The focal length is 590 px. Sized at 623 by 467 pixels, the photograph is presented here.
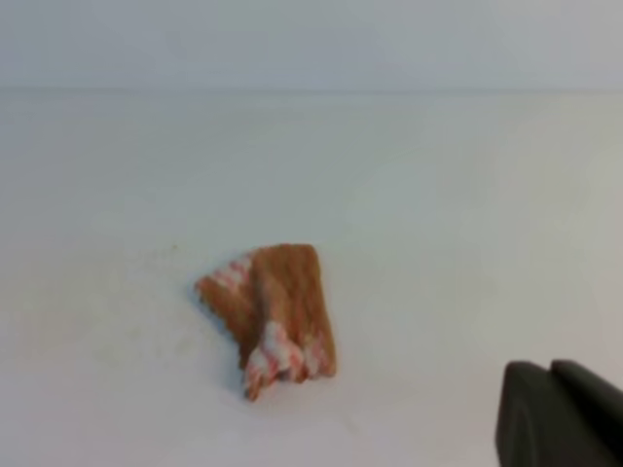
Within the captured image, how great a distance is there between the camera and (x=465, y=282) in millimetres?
427

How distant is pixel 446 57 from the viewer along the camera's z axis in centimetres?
56.4

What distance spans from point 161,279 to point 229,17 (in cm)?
27.2

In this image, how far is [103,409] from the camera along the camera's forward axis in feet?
1.202

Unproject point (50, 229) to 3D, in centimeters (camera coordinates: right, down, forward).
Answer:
(-20.0, -1.7, 47.6)

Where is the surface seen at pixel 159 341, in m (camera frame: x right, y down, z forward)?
(-0.095, 0.061, 0.400)

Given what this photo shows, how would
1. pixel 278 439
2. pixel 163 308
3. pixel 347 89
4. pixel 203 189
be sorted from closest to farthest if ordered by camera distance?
pixel 278 439 → pixel 163 308 → pixel 203 189 → pixel 347 89

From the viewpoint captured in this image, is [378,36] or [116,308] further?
[378,36]

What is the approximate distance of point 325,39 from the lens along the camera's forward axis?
1.851ft

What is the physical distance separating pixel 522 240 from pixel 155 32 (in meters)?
0.391

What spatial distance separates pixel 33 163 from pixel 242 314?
26.7cm

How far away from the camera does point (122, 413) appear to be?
36.4 centimetres

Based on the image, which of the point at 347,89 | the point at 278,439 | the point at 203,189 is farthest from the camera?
the point at 347,89

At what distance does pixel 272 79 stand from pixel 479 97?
20.6 cm

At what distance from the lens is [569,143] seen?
20.79 inches

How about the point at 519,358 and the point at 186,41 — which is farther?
the point at 186,41

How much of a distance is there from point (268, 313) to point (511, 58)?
353mm

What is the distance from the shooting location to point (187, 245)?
18.13 inches

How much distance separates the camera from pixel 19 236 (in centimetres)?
47.1

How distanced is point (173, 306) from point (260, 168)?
0.531 feet

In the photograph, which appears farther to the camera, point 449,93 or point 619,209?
point 449,93

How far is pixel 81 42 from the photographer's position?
0.592 m

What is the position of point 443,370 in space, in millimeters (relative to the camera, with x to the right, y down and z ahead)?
(91, 76, 378)
